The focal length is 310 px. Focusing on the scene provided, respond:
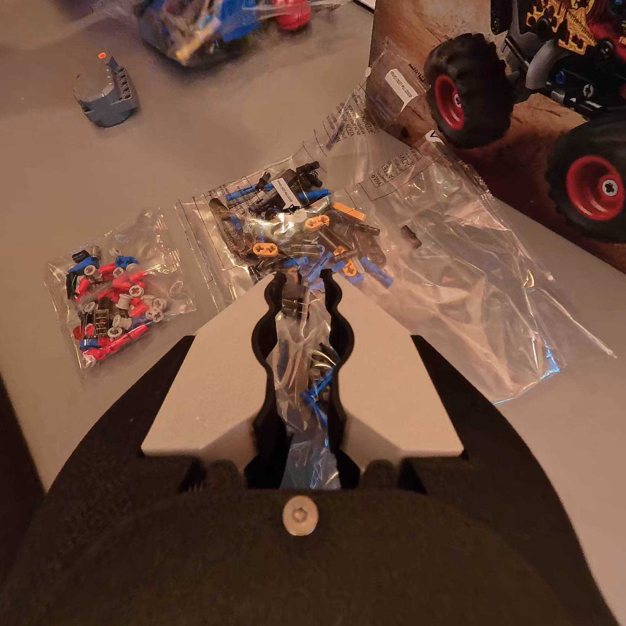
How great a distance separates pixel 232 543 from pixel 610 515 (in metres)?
0.19

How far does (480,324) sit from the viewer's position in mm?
176

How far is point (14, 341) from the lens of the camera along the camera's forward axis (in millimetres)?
189

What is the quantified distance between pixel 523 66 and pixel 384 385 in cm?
16.3

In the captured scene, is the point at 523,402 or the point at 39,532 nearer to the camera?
the point at 39,532

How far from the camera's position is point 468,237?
192 mm

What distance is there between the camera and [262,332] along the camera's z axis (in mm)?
97

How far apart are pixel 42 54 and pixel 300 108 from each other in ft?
0.85

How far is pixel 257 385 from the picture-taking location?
77mm

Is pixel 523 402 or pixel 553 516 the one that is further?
pixel 523 402

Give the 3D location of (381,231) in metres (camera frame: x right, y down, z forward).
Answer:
(0.044, -0.053, 0.195)

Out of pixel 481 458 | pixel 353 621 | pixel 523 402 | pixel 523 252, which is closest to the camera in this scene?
pixel 353 621

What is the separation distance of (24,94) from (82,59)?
2.36 inches

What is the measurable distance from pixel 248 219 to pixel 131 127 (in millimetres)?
140

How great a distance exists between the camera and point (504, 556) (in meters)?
0.05

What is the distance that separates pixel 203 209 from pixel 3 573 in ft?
0.70

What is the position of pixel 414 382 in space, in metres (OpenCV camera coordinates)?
(0.026, 0.018, 0.080)

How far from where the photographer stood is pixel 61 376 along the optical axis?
181 mm

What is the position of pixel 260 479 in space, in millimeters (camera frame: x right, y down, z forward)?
(-27, 85, 158)

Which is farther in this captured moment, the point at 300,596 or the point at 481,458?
the point at 481,458

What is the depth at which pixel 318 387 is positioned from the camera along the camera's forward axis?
167 millimetres

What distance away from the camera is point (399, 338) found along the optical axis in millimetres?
94

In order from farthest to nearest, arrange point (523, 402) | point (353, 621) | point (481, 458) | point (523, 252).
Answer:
point (523, 252) > point (523, 402) > point (481, 458) > point (353, 621)
